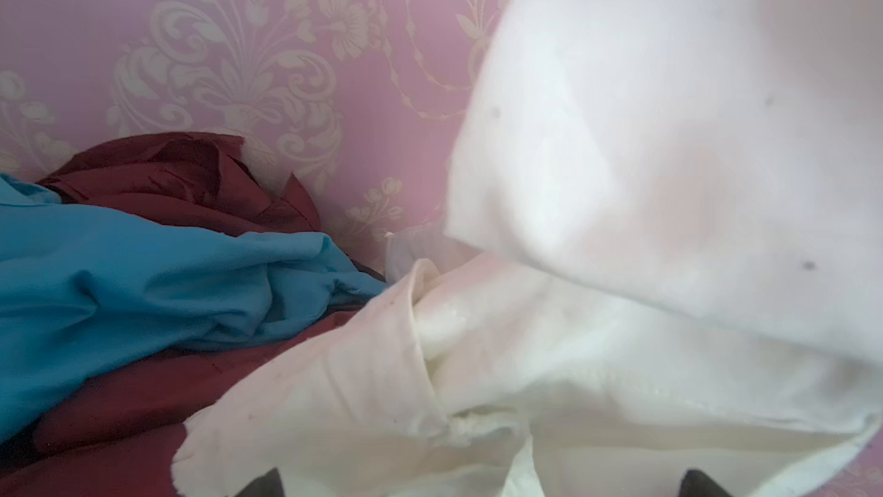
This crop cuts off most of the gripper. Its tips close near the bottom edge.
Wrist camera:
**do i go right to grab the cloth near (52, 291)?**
no

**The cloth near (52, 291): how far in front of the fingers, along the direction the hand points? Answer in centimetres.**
12.6 centimetres

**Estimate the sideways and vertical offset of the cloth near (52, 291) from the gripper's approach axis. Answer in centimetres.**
22.3 centimetres left, 2.1 centimetres down

